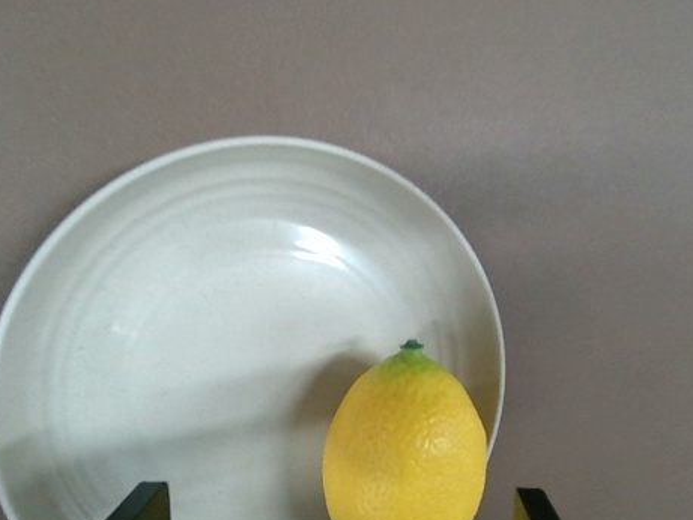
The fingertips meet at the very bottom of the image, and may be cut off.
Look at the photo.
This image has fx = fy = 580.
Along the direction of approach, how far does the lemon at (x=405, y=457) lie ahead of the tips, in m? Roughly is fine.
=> 0.04 m
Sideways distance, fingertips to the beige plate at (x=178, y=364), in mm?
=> 68 mm to the left
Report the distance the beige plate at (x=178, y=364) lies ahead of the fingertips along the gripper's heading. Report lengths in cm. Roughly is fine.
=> 6 cm
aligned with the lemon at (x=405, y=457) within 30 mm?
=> yes
